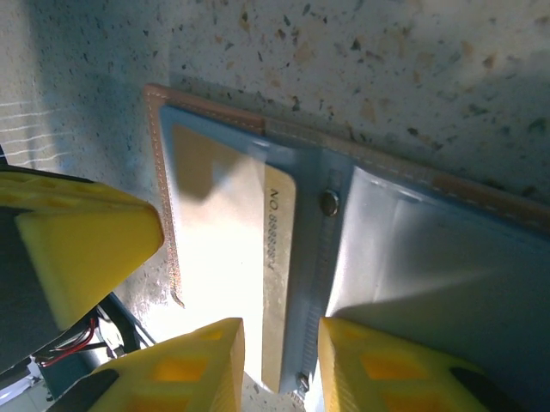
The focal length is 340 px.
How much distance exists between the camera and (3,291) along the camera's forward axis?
8.7 centimetres

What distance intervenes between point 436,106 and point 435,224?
21 mm

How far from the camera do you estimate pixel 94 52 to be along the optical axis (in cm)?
15.0

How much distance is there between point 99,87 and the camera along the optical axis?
160 millimetres

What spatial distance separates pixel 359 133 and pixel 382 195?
0.050ft

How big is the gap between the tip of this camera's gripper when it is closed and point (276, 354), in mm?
20

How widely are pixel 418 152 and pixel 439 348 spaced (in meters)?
0.041

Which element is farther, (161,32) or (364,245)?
(161,32)

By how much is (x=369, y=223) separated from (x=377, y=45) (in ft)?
0.115

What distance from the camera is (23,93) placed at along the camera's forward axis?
269mm

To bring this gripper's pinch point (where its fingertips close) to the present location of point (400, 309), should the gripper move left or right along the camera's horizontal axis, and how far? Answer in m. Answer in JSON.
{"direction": "right", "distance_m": 0.026}

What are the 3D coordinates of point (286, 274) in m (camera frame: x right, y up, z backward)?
(0.003, -0.017, -0.091)

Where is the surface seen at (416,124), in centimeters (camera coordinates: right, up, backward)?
(2.7, 1.6, -6.4)

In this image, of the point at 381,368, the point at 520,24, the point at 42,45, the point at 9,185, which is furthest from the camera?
the point at 42,45

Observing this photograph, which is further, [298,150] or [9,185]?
[9,185]

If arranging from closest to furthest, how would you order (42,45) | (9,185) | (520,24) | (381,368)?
(520,24) < (381,368) < (9,185) < (42,45)

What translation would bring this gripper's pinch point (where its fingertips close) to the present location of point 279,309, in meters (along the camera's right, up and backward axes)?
(0.000, 0.005, -0.006)

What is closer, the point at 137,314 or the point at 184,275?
the point at 184,275

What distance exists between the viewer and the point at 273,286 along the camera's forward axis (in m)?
0.098

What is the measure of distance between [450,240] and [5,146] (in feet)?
1.749

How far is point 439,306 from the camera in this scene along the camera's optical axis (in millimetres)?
67

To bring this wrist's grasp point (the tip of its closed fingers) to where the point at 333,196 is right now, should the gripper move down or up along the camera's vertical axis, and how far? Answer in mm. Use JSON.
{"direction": "up", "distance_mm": 37}

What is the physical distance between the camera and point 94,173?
211mm

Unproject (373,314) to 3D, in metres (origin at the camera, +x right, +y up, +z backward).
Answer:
(0.023, -0.025, -0.080)

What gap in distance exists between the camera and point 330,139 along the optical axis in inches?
3.02

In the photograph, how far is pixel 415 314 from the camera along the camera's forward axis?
72 millimetres
